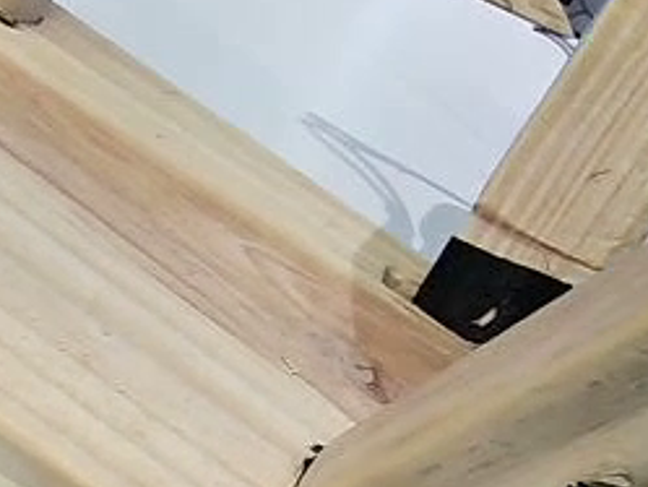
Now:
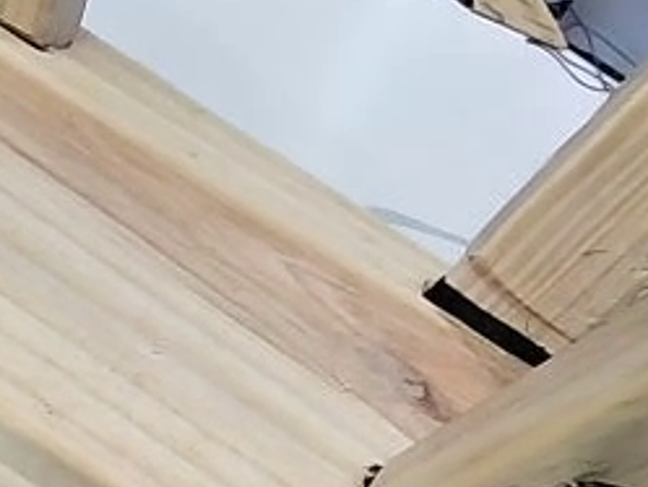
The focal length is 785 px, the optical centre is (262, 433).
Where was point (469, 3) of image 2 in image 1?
out of view
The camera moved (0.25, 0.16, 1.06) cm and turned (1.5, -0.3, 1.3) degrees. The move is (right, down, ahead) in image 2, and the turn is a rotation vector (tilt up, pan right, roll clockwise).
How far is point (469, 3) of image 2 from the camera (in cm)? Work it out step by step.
Match in image 1: out of view, so can't triangulate
Depth: about 82.9 cm
